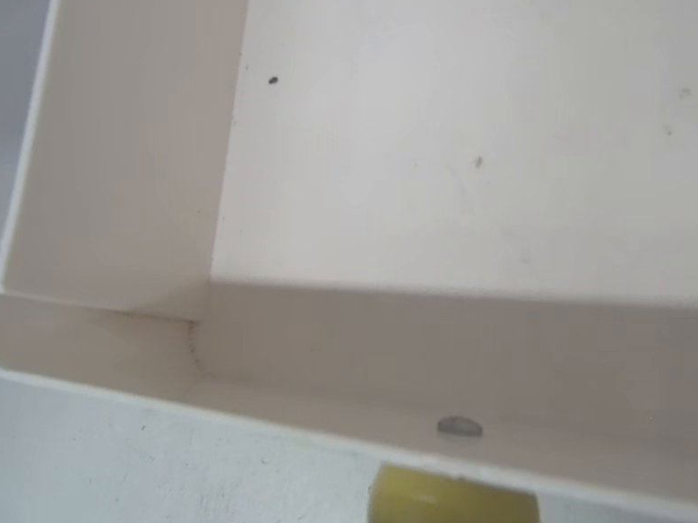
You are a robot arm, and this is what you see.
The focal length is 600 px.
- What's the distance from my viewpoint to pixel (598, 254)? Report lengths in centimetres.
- 11.6cm
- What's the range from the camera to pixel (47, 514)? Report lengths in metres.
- 0.291m
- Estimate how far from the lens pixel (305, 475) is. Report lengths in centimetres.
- 22.2cm
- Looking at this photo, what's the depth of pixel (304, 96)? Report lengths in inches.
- 6.3in
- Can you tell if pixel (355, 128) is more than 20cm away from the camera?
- Nope
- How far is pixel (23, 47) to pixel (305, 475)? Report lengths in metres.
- 0.349m
